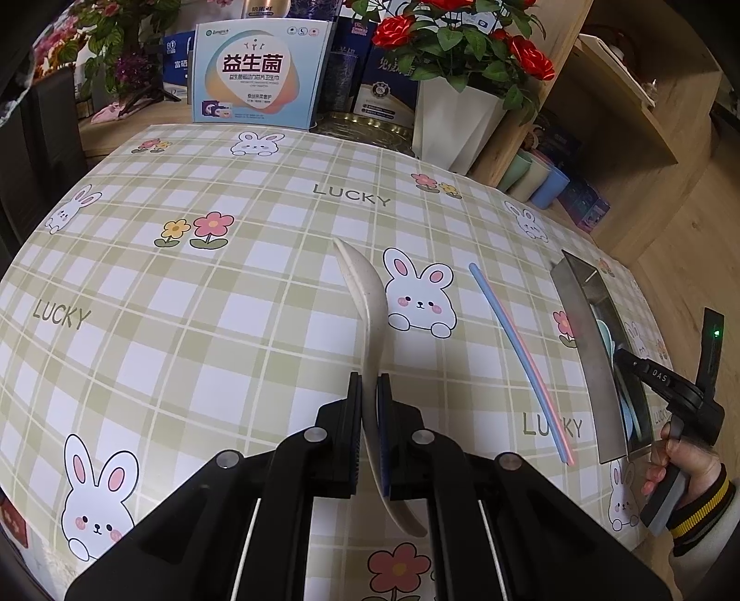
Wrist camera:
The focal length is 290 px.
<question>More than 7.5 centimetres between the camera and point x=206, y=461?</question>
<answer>Yes</answer>
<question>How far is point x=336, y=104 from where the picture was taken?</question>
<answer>54.1 centimetres</answer>
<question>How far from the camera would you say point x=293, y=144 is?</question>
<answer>36.8 centimetres</answer>
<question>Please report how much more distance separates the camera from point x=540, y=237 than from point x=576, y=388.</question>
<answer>16.8 centimetres</answer>
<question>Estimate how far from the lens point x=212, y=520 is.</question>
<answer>4.0 centimetres</answer>
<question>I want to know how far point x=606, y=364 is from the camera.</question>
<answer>21.9 centimetres</answer>
